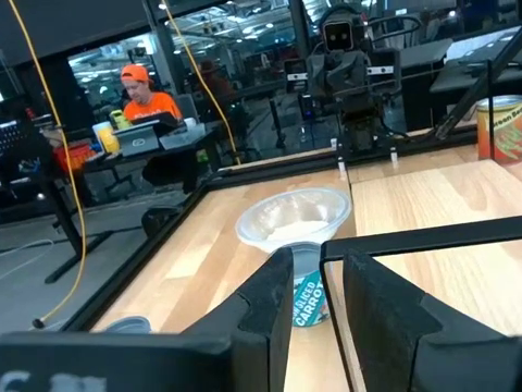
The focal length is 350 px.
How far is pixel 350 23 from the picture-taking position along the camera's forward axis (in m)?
0.53

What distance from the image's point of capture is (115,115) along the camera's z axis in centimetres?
235.6

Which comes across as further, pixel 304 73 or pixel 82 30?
pixel 82 30

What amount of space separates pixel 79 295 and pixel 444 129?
245.7 centimetres

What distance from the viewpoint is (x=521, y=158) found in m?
0.54

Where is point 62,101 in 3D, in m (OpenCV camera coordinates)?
(-1.909, -0.918, 3.514)

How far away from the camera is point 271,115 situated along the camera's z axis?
136.91 inches

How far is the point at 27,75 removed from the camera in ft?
10.98

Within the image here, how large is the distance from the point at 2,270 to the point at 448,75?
3715 mm

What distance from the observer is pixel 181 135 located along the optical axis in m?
2.17

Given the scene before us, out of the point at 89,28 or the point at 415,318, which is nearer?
the point at 415,318

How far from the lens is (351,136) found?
2.382ft

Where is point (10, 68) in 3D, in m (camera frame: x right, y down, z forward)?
(-2.227, -1.138, 3.270)

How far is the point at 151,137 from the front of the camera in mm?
2115

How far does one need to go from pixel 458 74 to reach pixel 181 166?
2.01 metres

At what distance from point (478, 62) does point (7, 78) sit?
378.6 cm

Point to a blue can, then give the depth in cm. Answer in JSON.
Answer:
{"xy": [307, 296], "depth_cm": 36.3}

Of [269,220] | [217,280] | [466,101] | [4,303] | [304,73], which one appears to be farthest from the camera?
[4,303]
